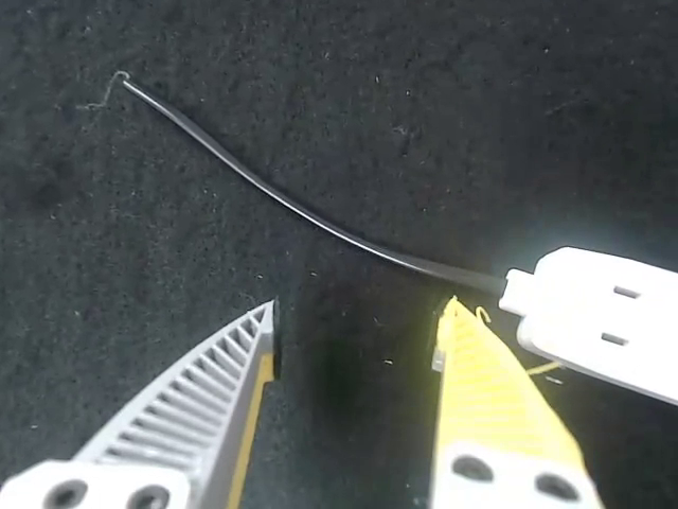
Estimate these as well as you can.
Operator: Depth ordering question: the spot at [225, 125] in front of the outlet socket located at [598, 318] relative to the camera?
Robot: No
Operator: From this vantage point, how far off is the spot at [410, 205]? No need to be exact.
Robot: 14 cm
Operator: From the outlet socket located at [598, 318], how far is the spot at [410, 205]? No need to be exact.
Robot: 6 cm
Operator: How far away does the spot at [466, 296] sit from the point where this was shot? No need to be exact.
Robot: 14 cm
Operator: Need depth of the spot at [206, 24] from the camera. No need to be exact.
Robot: 16 cm
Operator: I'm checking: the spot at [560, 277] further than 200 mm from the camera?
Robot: No
